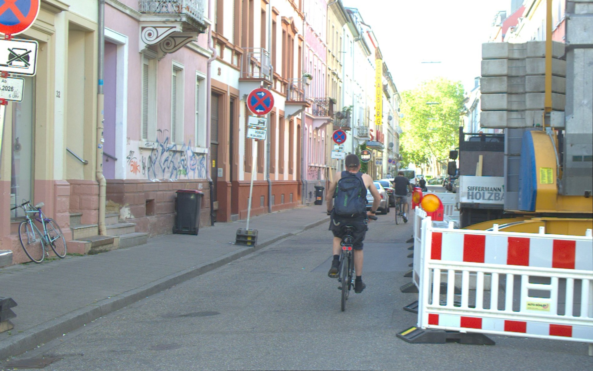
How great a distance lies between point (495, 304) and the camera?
13.2m

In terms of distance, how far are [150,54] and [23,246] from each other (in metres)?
7.79

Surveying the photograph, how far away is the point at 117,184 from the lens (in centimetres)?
2089

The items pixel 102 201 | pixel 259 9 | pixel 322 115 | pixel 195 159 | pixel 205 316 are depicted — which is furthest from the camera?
pixel 322 115

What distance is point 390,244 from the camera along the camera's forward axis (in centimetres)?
2360

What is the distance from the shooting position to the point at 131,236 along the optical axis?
19500 mm

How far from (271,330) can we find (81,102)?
9544 mm

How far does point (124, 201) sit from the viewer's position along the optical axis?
20.9 m

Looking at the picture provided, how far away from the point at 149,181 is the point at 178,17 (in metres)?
3.43

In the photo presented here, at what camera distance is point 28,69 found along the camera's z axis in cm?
980

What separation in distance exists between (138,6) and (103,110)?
9.34 ft

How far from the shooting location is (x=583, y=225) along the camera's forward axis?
16241mm

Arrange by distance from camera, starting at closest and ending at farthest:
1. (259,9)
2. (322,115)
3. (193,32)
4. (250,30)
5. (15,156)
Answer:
1. (15,156)
2. (193,32)
3. (250,30)
4. (259,9)
5. (322,115)

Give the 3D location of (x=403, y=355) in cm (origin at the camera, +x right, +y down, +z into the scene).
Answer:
(95, 150, 923)

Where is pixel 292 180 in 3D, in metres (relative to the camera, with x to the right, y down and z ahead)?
(-0.08, -0.05, 42.99)

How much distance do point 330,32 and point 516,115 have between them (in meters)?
40.1

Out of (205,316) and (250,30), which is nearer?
(205,316)

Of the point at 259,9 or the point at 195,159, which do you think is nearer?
the point at 195,159

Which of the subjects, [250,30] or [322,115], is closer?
[250,30]

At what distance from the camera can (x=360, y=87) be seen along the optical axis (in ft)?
260

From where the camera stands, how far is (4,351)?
9.26 m

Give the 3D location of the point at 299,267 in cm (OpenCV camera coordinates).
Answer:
(8, 145, 1805)

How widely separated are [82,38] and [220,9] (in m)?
9.95
